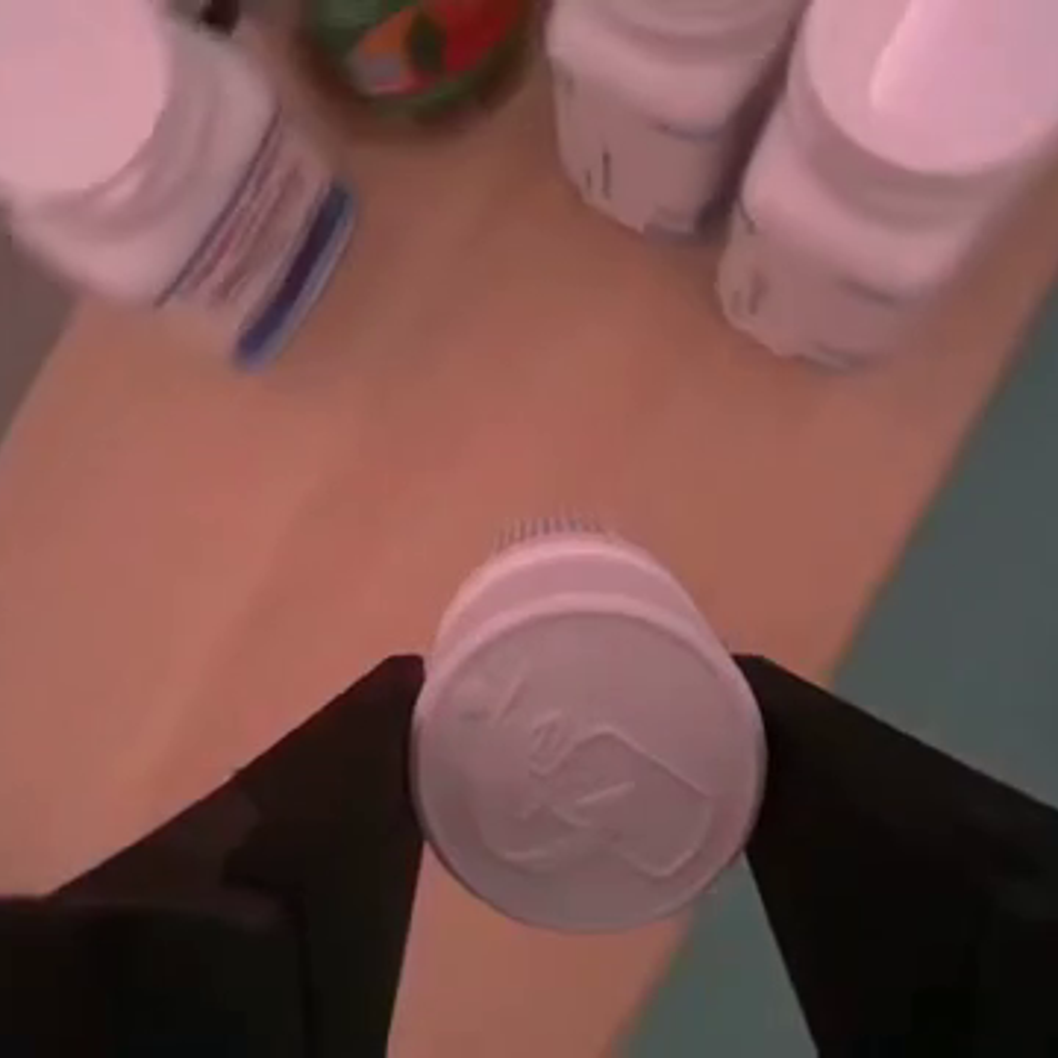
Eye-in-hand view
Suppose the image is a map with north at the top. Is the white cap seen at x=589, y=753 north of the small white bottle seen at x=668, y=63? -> No
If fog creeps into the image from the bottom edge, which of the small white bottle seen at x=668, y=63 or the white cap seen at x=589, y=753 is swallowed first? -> The white cap
